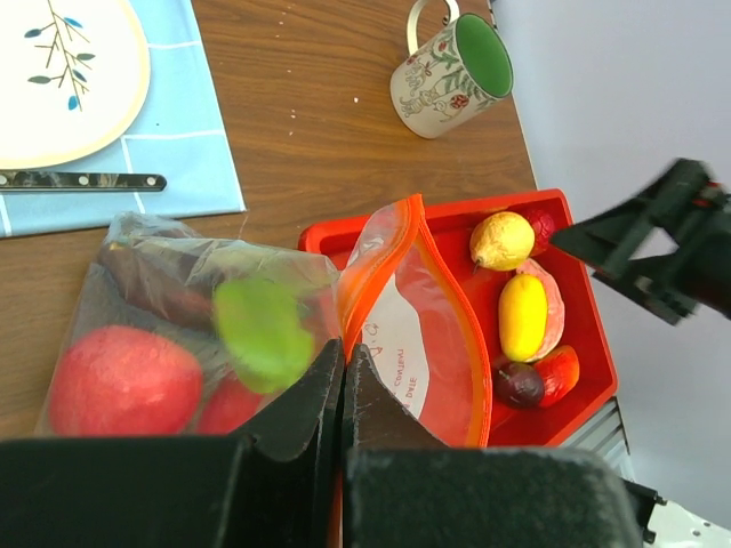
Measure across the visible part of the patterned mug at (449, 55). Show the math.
Actual size: about 13.7 cm
Edge pixels: (391, 91), (494, 29)
Size in the image = sqrt((494 - 391)^2 + (91 - 29)^2) = 120 px
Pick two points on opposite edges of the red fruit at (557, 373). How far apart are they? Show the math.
Actual size: about 6.1 cm
Edge pixels: (555, 351), (560, 397)
Size in the image = sqrt((560 - 555)^2 + (397 - 351)^2) = 46 px
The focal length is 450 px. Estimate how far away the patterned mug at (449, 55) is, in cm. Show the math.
Depth = focal length * actual size / size in the image = 450 * 13.7 / 120 = 51.4 cm
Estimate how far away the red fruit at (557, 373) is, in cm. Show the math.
Depth = focal length * actual size / size in the image = 450 * 6.1 / 46 = 59.7 cm
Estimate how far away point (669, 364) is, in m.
0.675
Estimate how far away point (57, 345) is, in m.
0.297
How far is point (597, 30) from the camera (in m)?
0.679
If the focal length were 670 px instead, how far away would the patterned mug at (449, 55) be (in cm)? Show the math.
Depth = focal length * actual size / size in the image = 670 * 13.7 / 120 = 76.5 cm
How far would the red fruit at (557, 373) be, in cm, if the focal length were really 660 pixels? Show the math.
Depth = focal length * actual size / size in the image = 660 * 6.1 / 46 = 87.5 cm
